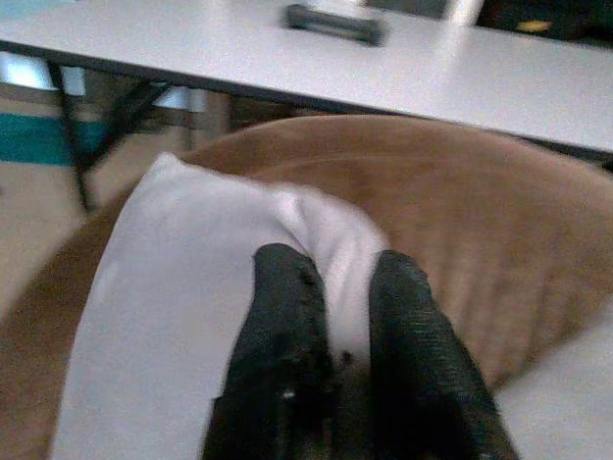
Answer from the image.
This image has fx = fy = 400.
Query: What's the distance between the surface at (25, 314) and the surface at (435, 265) in cm? Leave out the unit.
Result: 38.1
Query: Does the surface at (313, 300) appear deeper in the image than the surface at (504, 250)?
Result: no
Query: How far apart are the surface at (413, 348) and the surface at (529, 247) in real space, point to point in cm? Leave out the unit.
Result: 42.6
Query: i need the depth for the surface at (529, 247)
Give it in cm. Leave out the unit.
Result: 42.5
Query: What is the range offset of the surface at (495, 316) behind the surface at (25, 314) in cm? Leave out the unit.
Result: 7.7
Query: Please tell me the depth of the surface at (413, 348) as seen from the camera. Give it in cm. Leave out the unit.
Result: 6.1
Query: If I'm looking through this camera, how far away is the surface at (435, 265) in cm? Leave out the unit.
Result: 41.9
